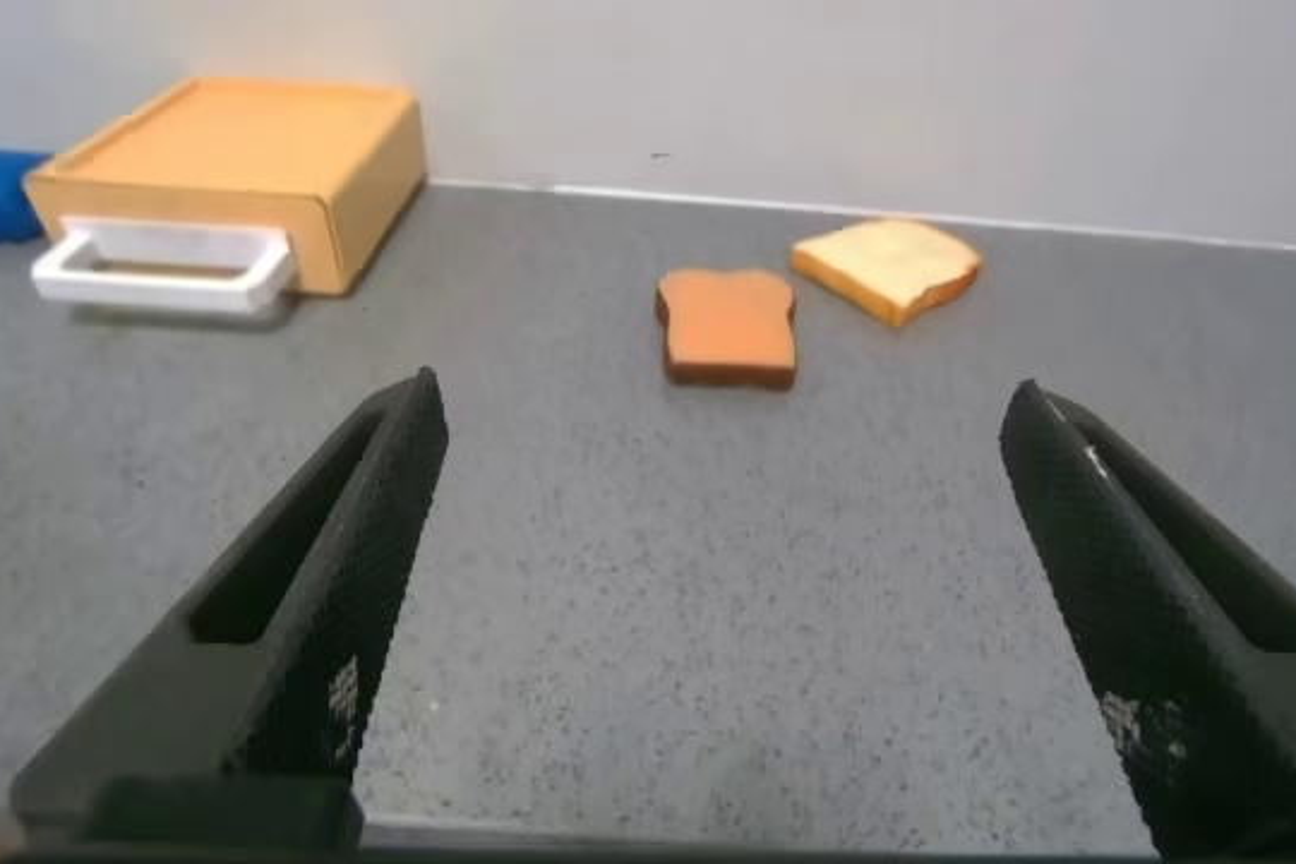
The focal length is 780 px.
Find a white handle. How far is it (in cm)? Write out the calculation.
Position in the image: (176, 243)
Opposite edges: (42, 258), (294, 273)
Span in the image = √((294 − 42)² + (273 − 258)²) = 252 px
Actual span ≈ 15.2 cm
Depth = focal length × actual span / span in the image = 780 × 15.2 / 252 = 47.0 cm
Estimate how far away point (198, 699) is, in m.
0.067
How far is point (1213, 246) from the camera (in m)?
0.704
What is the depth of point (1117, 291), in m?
0.627
